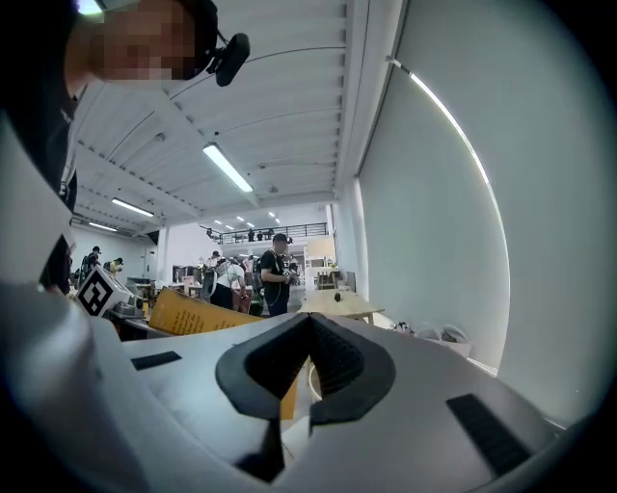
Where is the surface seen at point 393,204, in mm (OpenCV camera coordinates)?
(776, -348, 1235)

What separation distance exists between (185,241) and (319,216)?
184.77 inches

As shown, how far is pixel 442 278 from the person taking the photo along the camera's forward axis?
0.693 metres

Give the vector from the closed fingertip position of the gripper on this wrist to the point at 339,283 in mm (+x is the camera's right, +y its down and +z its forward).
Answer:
(676, 902, 3123)

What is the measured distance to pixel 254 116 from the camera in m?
1.335

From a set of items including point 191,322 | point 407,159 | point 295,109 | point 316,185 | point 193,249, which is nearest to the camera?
point 191,322

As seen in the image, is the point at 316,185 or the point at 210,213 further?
the point at 210,213

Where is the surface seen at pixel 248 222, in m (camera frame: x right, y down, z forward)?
(-1.981, -0.605, 4.419)

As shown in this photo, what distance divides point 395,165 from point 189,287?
4695 millimetres

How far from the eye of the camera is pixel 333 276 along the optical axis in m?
3.494

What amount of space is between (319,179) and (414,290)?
259.2 centimetres

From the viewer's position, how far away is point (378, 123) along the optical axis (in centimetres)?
119.0

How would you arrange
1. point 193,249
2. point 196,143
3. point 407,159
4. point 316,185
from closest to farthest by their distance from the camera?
point 407,159 → point 196,143 → point 316,185 → point 193,249

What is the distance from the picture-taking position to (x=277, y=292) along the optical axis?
1.504 meters

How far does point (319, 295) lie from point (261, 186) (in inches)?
95.79

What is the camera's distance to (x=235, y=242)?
443.1cm

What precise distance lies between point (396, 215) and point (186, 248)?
5.849 meters

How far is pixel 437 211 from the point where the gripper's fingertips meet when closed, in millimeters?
1012

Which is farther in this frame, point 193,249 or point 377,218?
point 193,249

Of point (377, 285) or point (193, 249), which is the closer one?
point (377, 285)

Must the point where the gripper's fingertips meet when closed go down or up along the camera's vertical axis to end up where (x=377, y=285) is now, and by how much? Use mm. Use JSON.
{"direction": "down", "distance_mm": 514}

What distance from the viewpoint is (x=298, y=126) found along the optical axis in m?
1.585

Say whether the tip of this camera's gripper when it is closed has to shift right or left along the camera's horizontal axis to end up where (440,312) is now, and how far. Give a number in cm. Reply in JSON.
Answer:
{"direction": "right", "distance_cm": 83.1}

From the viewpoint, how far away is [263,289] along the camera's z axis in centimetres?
152.6

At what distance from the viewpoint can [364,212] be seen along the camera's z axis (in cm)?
205.7

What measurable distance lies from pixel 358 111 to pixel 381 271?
71.23 inches

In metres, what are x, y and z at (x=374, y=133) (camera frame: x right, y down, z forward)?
(0.711, -1.209, 1.328)
